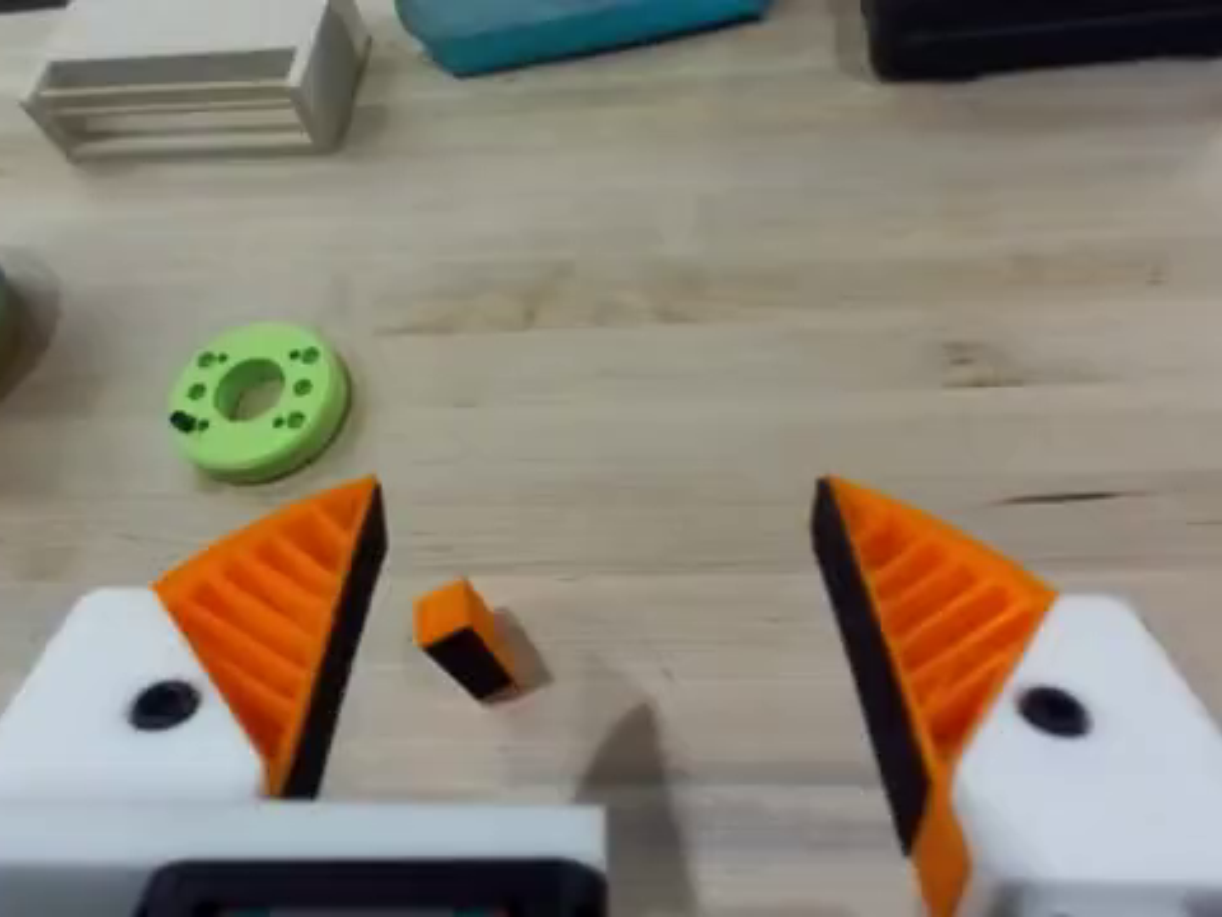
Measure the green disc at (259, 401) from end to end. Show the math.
Actual size ≈ 8.8 cm
Edges: (197, 464), (323, 338)
Size in the image = √((323 − 197)² + (464 − 338)²) = 178 px
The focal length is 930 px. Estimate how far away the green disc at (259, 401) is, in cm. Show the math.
Depth = focal length × actual size / size in the image = 930 × 8.8 / 178 = 46.0 cm
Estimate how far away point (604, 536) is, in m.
0.431
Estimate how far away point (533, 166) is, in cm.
55.0
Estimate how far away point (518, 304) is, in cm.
50.2
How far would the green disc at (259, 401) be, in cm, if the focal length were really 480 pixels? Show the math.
Depth = focal length × actual size / size in the image = 480 × 8.8 / 178 = 23.7 cm
